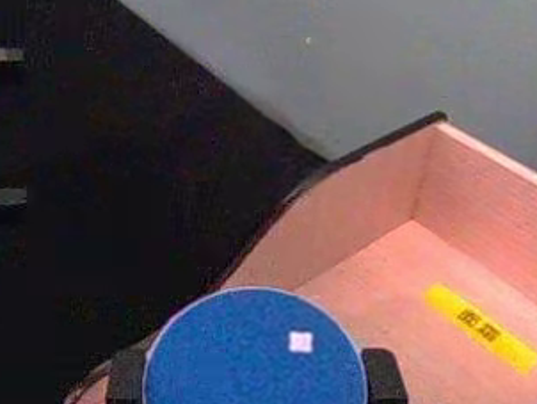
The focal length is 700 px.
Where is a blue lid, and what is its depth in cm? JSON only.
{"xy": [255, 388], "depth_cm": 14.4}
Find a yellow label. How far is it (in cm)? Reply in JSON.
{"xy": [448, 303], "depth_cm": 28.9}
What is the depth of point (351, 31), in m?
0.46
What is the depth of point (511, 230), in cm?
28.8
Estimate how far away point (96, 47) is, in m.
0.65
